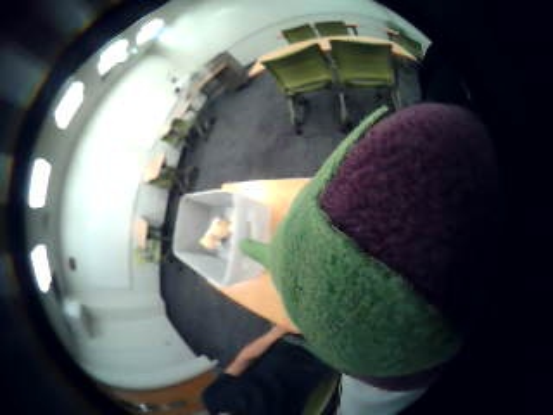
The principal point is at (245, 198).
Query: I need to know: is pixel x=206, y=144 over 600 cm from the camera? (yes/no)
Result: no
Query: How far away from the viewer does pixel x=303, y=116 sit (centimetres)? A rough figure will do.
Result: It's about 133 cm away.
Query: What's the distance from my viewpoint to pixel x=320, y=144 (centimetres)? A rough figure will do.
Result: The depth is 115 cm.
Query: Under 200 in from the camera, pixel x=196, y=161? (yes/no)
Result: yes
